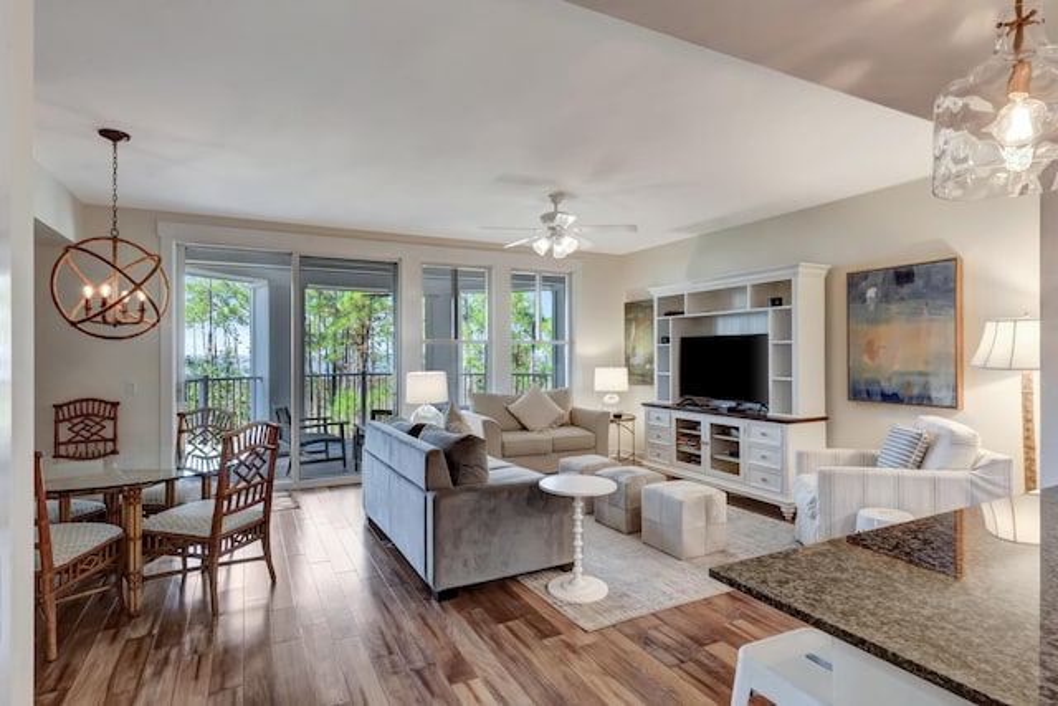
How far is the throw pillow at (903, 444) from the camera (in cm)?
350.6
